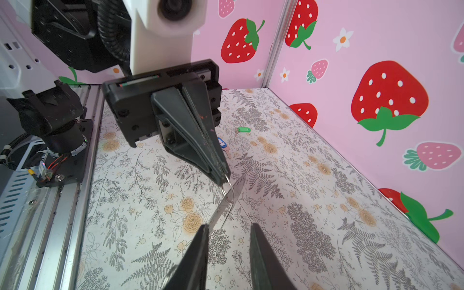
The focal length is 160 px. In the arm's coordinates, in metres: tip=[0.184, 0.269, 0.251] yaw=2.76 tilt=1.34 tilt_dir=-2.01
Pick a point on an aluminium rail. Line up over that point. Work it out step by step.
Aluminium rail: at (63, 201)
Where the gripper would land: below the picture
Offset right in the picture ≈ -0.273 m
Offset up in the picture ≈ 0.134 m
Picture right, in the arm's axes = (cos(yaw), sin(yaw)) = (cos(2.76), sin(2.76)) = (-0.928, 0.372)
Picture up, in the arm's axes = (-sin(yaw), cos(yaw)) = (-0.372, -0.928)
Move = offset right × picture right + offset up × picture up = -0.273 × (-0.928, 0.372) + 0.134 × (-0.372, -0.928) = (0.203, -0.226) m
Target = tip + move = (0.184, 0.269) + (0.203, -0.226) = (0.387, 0.043) m
Distance to move = √(0.203² + (-0.226)²) = 0.304 m
Lined up to begin with (within 0.02 m)? 0.304 ≥ 0.02, so no
